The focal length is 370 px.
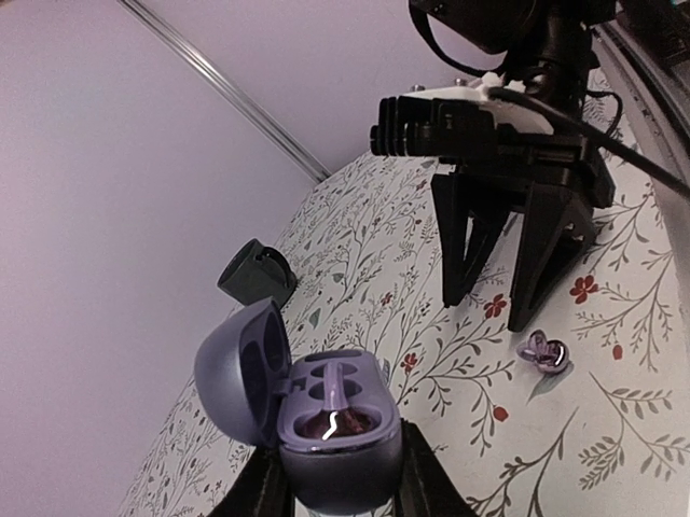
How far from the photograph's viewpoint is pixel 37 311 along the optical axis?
48.0 cm

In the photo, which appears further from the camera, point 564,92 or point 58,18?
point 58,18

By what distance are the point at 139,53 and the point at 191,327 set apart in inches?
25.85

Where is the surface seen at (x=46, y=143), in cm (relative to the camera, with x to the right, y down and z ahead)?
(-58.0, -21.7, 53.9)

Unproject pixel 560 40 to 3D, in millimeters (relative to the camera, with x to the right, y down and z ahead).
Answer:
(130, -128, 167)

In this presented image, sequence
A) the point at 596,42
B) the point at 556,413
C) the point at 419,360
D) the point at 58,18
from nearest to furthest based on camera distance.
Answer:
1. the point at 556,413
2. the point at 419,360
3. the point at 596,42
4. the point at 58,18

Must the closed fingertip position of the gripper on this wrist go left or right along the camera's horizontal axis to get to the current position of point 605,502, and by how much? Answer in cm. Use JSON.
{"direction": "right", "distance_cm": 10.8}

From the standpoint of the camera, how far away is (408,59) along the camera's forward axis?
62.2 centimetres

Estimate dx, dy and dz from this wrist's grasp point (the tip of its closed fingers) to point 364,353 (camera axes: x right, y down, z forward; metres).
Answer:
(0.007, -0.021, 0.018)

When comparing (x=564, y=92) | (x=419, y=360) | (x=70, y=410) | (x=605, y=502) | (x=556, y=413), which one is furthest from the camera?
(x=70, y=410)

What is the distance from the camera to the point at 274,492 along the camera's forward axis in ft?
0.216

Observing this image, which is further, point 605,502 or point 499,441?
point 499,441

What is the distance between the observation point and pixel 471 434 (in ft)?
0.579

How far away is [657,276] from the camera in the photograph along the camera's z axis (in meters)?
0.145

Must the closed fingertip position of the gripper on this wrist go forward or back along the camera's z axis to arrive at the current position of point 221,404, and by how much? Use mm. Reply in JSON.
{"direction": "back", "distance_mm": 26}

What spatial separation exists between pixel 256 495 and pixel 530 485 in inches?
5.46

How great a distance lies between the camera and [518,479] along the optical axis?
0.452 ft

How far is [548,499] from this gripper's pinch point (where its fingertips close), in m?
0.111

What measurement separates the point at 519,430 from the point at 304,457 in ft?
0.471

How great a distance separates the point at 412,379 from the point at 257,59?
771mm

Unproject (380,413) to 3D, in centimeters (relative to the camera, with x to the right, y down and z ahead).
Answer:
(0.8, 3.4, 7.4)

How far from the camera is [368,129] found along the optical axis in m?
0.787

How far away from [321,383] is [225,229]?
712 mm

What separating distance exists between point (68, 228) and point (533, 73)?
28.35 inches

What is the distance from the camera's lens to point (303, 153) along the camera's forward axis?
905mm

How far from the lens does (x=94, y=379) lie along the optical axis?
0.516 metres
